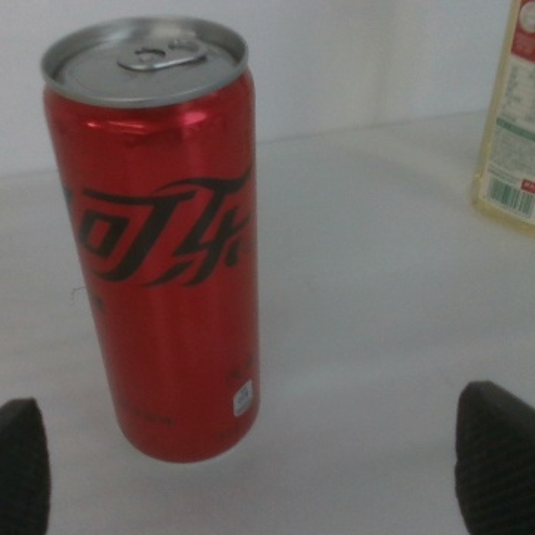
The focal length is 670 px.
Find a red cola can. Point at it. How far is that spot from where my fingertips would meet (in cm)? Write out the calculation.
Where the fingertips would meet: at (256, 442), depth ≈ 11.9 cm
Red cola can: at (150, 89), depth ≈ 15.9 cm
Forward = object depth - fingertip depth = 15.9 - 11.9 = 4.0 cm
Right of the fingertips ≈ -2.4 cm
Down from the fingertips ≈ -7.3 cm
Total distance = √(forward² + right² + down²) = √(4.0² + (-2.4)² + (-7.3)²) = 8.7 cm
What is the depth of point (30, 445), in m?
0.109
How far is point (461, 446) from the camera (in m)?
0.116
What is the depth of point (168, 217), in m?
0.174
